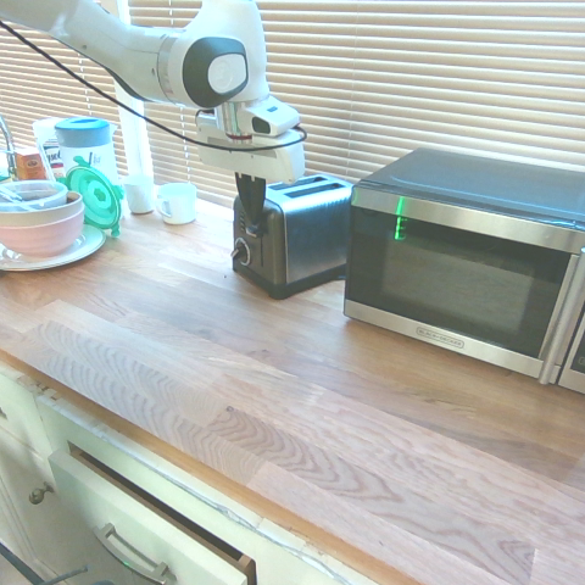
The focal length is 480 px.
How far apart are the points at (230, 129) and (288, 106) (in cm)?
9.2
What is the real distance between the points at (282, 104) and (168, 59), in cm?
18.5
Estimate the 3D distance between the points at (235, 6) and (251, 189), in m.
0.271
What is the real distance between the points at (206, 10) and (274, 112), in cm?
15.4
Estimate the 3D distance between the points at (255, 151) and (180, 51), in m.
0.196
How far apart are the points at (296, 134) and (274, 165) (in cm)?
5.7
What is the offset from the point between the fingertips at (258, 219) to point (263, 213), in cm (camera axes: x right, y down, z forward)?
0.9, -0.9, -1.1
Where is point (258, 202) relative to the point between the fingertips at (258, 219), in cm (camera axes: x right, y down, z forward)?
0.3, -2.3, -3.9
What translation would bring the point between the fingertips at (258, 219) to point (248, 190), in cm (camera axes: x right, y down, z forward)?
-1.5, -4.3, -4.1
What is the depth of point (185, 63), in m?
0.585
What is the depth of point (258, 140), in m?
0.730
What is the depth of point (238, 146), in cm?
76.8
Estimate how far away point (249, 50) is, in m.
0.654
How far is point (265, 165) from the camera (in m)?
0.753
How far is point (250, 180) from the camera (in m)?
0.800
